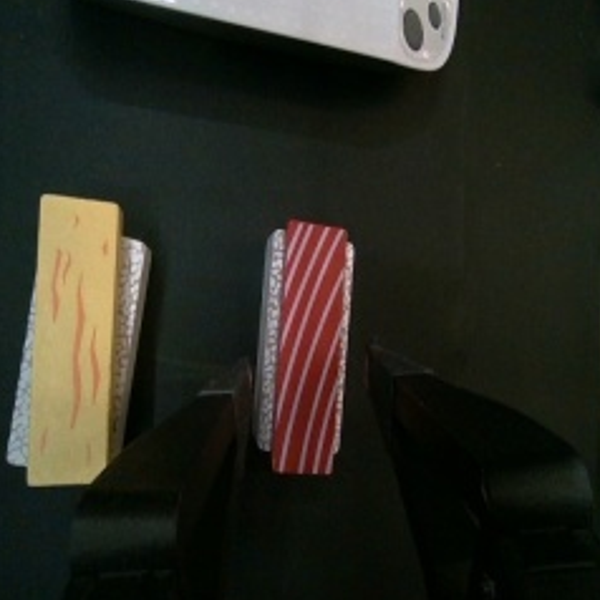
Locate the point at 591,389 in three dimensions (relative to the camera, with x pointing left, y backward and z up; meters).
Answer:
(-0.189, -0.251, -0.044)

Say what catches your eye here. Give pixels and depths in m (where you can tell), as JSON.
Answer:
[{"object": "salmon sushi", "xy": [313, 339]}, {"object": "egg sushi", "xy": [84, 334], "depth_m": 0.140}]

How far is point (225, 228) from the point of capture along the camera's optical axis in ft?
0.643

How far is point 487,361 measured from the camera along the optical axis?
23.3cm

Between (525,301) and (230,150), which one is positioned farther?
(525,301)

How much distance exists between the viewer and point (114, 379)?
148 millimetres

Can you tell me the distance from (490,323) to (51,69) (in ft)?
0.812

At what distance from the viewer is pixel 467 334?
0.753 ft

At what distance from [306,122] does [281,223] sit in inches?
1.65

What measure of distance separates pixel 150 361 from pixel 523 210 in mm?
221

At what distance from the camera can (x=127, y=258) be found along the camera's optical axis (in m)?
0.155

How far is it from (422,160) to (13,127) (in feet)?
0.655

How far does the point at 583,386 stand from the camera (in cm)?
25.0

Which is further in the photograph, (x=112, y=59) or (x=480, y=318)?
(x=480, y=318)

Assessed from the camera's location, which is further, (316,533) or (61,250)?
(316,533)

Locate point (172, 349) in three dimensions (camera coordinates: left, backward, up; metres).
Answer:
(0.061, -0.191, -0.018)

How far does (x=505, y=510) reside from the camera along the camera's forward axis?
7.0 cm

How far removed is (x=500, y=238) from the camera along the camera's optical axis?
0.234 m
